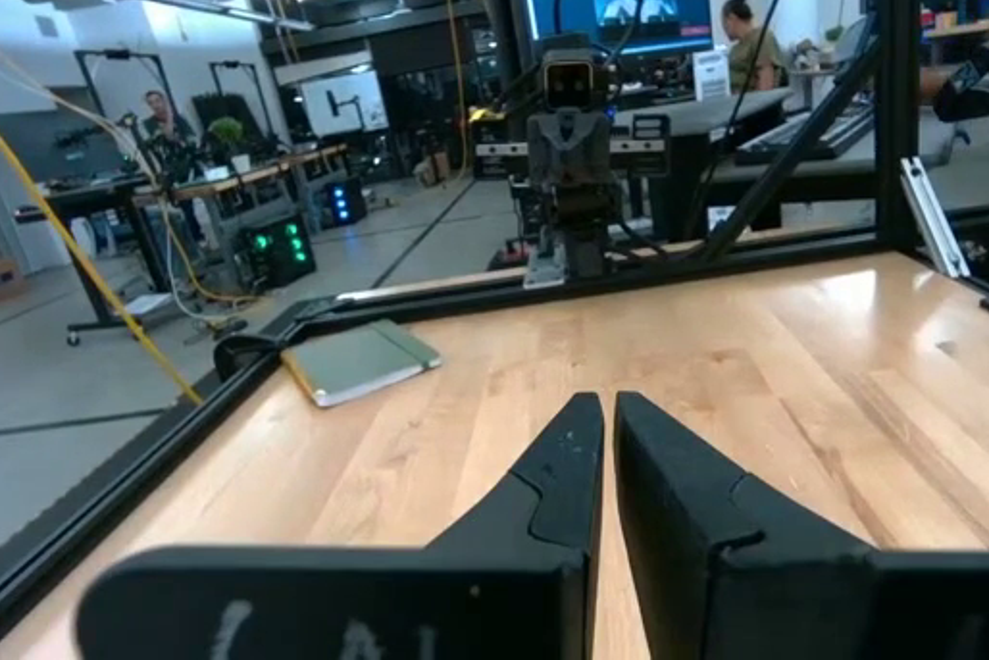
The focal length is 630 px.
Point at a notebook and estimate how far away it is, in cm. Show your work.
Pixel: (343, 364)
Opposite edges: (297, 380), (417, 340)
Span in the image = √((417 - 297)² + (380 - 340)²) = 126 px
Actual span ≈ 13.0 cm
Depth = focal length · actual span / span in the image = 630 · 13.0 / 126 = 65.0 cm
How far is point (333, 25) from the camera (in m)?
5.183
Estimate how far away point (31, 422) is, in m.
2.944
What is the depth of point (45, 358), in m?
3.898
